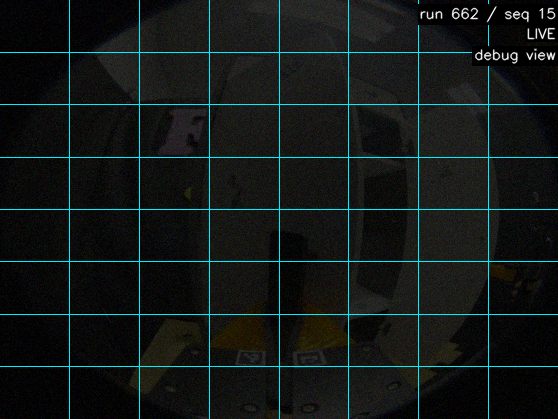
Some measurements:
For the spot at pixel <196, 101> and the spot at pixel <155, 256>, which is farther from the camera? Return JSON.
{"answer": "spot at pixel <196, 101>"}
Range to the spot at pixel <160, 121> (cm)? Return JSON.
{"answer_cm": 54.0}
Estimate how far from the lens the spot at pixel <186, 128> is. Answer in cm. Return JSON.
{"answer_cm": 56.4}
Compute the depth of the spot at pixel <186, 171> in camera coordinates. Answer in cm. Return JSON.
{"answer_cm": 56.6}
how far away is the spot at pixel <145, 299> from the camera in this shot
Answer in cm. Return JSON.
{"answer_cm": 47.7}
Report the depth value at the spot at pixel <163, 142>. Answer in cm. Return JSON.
{"answer_cm": 54.2}
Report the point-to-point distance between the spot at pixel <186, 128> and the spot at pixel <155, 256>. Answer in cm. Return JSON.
{"answer_cm": 52.7}
